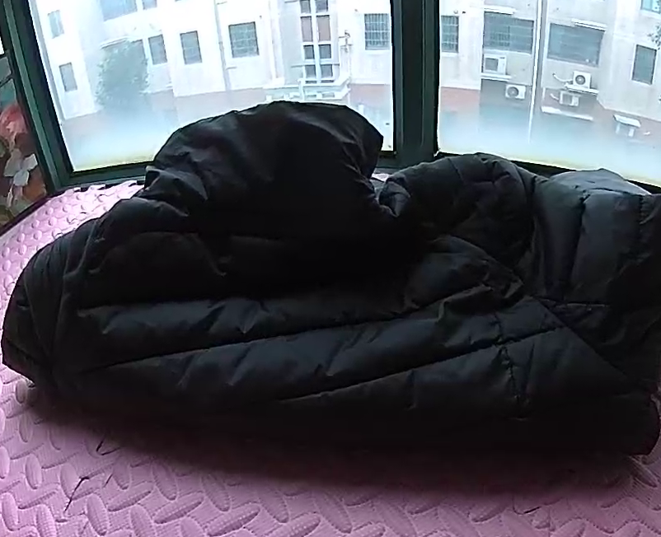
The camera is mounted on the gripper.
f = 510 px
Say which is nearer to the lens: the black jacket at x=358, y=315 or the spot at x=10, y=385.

The black jacket at x=358, y=315.

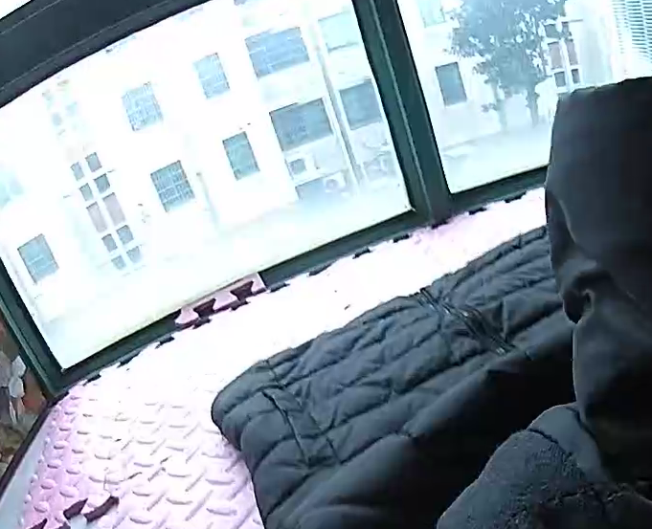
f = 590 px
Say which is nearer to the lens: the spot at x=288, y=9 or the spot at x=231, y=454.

The spot at x=231, y=454.

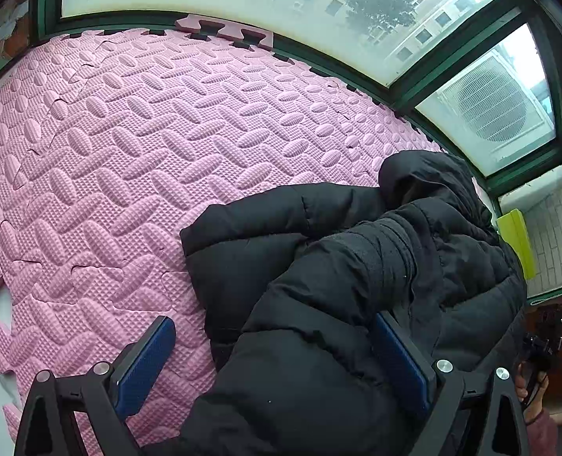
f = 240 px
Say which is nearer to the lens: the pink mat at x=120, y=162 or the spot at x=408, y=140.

The pink mat at x=120, y=162.

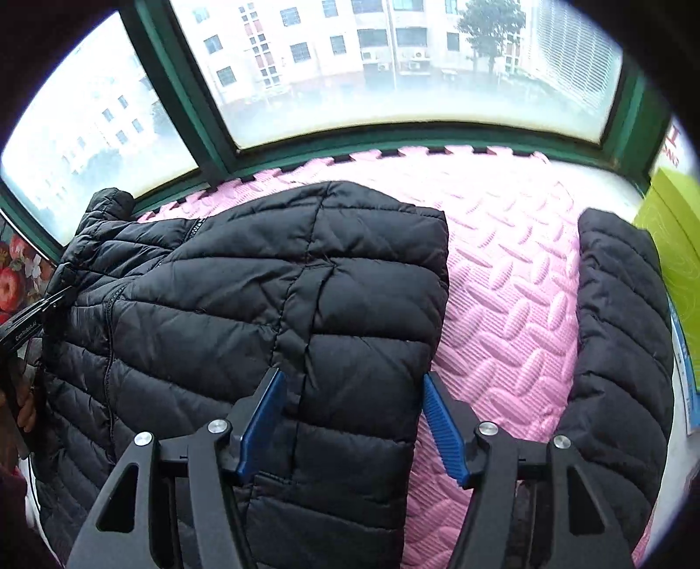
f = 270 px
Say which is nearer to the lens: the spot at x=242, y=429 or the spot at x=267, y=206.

The spot at x=242, y=429.

